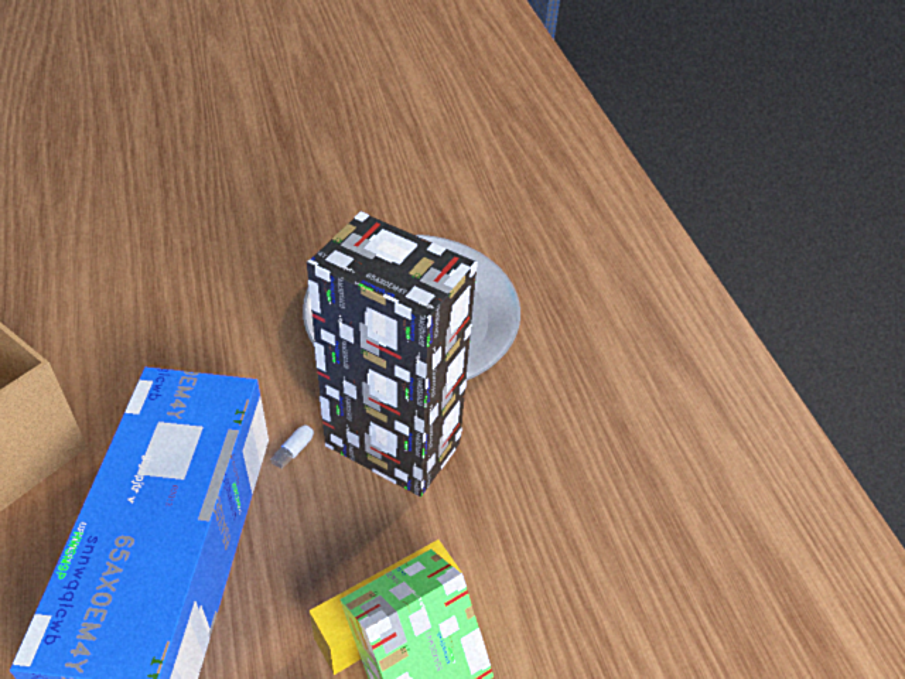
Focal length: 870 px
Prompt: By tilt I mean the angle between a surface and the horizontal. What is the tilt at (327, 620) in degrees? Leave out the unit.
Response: 0

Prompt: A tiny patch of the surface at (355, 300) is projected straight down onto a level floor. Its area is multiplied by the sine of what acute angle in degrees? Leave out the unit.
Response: 0

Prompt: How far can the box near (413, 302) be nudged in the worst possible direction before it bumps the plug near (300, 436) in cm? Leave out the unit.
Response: 1.3

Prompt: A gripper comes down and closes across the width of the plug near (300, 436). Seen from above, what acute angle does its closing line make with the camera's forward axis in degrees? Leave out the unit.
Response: 58

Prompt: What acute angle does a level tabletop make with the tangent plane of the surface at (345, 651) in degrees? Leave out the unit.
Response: 90

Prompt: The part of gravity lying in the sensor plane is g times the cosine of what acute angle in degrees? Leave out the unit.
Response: 48

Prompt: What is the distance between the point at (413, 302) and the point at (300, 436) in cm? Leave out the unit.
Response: 22.8

